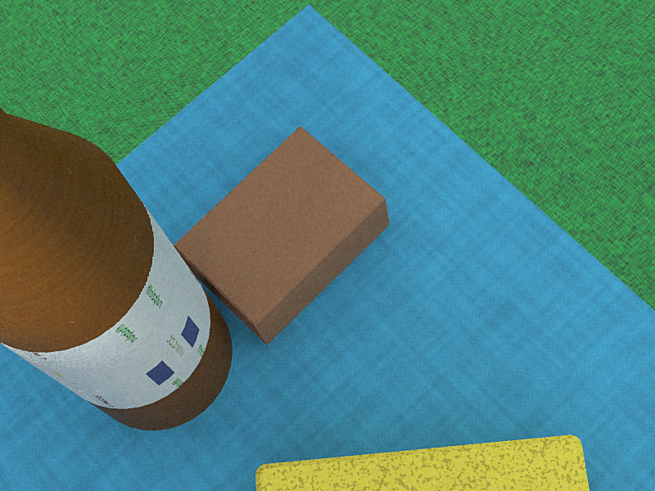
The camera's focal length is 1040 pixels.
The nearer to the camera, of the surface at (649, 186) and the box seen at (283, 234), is the box seen at (283, 234).
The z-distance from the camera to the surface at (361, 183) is 40.2 cm.
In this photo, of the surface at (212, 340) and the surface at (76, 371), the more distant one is the surface at (212, 340).
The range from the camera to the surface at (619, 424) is 38.5 cm.
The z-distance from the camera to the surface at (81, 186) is 26.8 cm.
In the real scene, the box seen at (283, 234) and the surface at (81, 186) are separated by 13.9 cm, point to point.
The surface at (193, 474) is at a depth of 39.7 cm.
